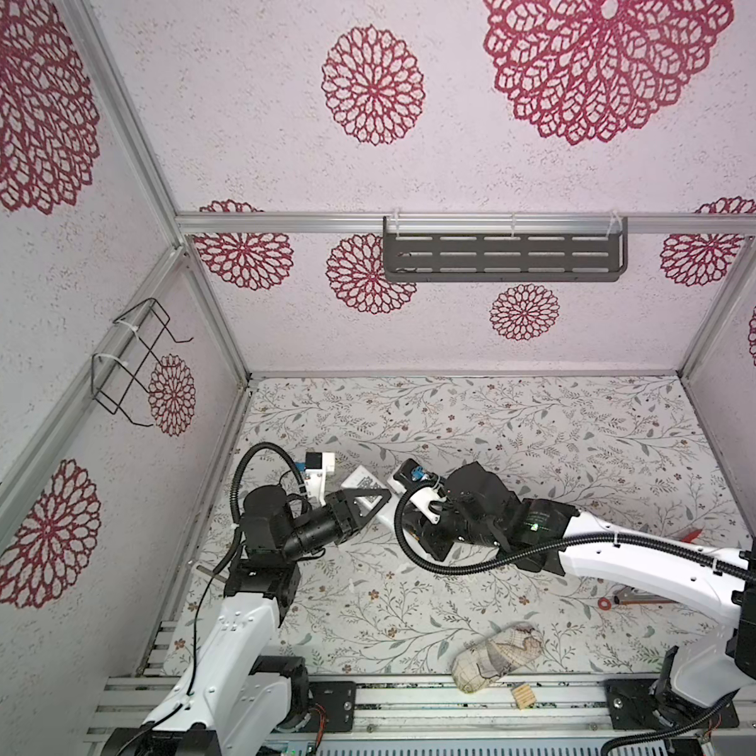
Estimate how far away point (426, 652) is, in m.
0.810
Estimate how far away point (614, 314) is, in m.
1.153
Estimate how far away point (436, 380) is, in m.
1.232
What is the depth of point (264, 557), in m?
0.633
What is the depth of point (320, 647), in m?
0.812
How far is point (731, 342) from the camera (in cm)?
110.0
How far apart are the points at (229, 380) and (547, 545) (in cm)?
101.1
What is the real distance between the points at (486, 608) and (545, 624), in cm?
10.8
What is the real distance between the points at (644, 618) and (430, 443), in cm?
55.9
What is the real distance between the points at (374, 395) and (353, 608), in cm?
52.8
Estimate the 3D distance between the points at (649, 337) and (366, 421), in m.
0.754
